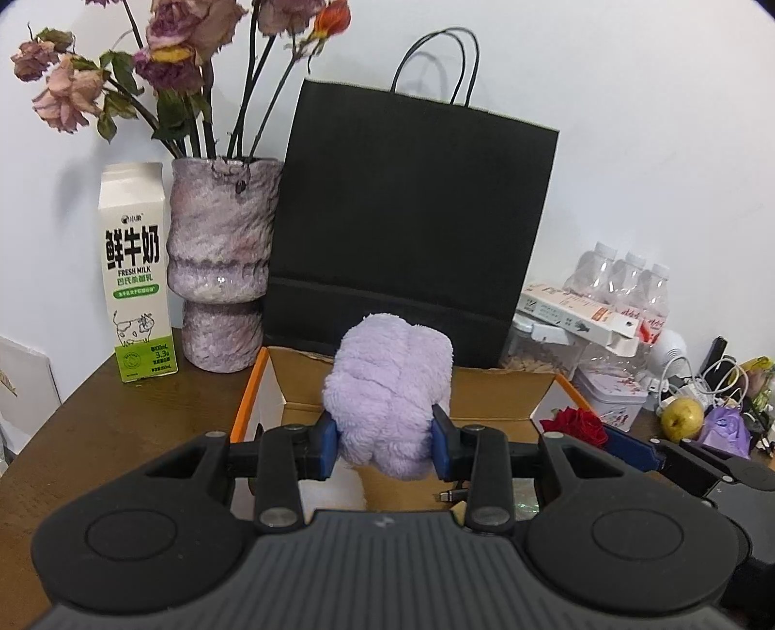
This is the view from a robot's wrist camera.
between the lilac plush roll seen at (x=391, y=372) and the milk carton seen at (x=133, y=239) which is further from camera That would be the milk carton.
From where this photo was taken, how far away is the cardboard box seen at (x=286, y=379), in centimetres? It's about 34 centimetres away.
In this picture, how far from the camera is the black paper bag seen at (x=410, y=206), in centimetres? The depth is 32 centimetres.
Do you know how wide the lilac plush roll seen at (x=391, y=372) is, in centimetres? 4 centimetres wide.
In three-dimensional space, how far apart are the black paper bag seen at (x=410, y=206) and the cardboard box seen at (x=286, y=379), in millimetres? It comes to 203 millimetres.
